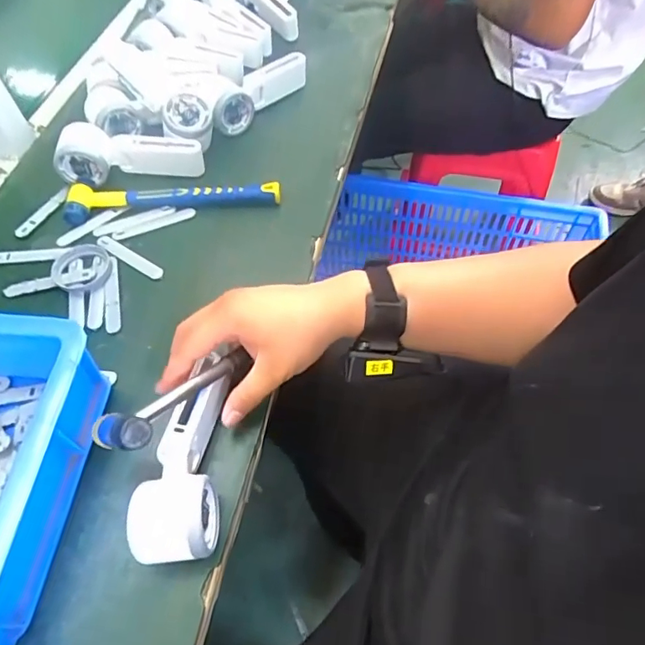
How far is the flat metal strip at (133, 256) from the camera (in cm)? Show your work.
Edge pixels: (98, 238), (162, 277)
True size ≈ 8.2 cm
Size in pixels = √((162 - 98)² + (277 - 238)²) = 75 px
Focal length ≈ 500 px
Depth = focal length × true size / size in pixels = 500 × 8.2 / 75 = 54.7 cm
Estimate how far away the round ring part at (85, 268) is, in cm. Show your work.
Edge pixels: (51, 268), (112, 268)
True size ≈ 6.6 cm
Size in pixels = 112 - 51 = 61 px
Depth = focal length × true size / size in pixels = 500 × 6.6 / 61 = 54.1 cm
